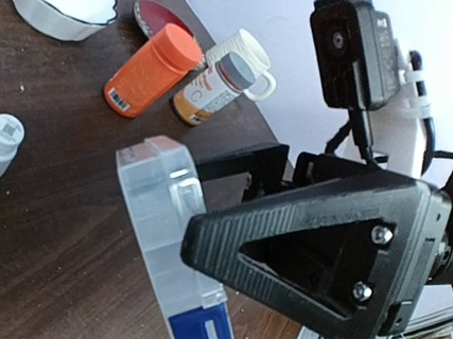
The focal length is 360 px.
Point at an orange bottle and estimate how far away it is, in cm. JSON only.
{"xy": [171, 54], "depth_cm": 32.3}
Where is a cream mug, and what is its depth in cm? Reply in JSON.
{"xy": [242, 43], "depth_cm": 57.1}
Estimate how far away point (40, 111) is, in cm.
30.9
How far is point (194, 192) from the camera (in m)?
0.106
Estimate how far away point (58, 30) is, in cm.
34.5
